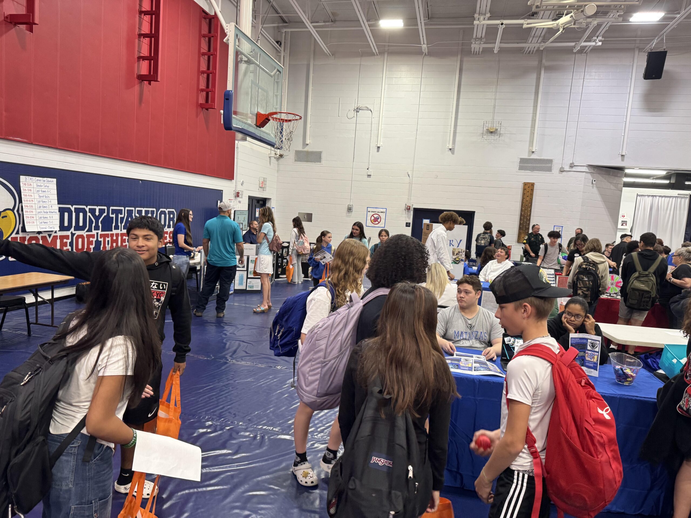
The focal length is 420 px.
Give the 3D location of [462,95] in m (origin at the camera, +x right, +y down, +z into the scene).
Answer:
(3.19, -4.46, 11.47)

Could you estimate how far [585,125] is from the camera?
11.0 meters

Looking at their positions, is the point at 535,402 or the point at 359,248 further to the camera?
the point at 359,248

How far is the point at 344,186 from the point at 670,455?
10781mm

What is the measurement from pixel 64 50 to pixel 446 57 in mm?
9214

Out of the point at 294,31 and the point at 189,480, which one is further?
the point at 294,31

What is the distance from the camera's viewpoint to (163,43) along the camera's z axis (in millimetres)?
7438

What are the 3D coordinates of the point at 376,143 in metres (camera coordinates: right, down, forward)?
(0.89, -3.31, 11.98)

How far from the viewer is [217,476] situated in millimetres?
2518

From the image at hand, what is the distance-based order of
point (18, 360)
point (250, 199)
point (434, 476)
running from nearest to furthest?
point (434, 476) → point (18, 360) → point (250, 199)

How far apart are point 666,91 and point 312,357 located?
41.4ft

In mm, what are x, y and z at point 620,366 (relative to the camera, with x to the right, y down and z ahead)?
(1588, 620, 2428)

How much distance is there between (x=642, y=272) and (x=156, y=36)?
797cm

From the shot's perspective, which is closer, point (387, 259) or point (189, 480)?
point (387, 259)

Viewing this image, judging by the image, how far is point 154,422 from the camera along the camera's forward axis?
2293mm

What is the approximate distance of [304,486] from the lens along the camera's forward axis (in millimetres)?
2471

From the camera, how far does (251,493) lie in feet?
7.84

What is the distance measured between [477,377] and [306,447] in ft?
3.78

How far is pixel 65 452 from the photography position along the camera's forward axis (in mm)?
1280

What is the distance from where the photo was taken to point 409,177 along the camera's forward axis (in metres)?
11.9

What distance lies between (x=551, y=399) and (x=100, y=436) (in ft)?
4.78

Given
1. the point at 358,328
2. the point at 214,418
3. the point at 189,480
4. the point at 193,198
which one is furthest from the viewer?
the point at 193,198

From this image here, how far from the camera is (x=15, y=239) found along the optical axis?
510 cm
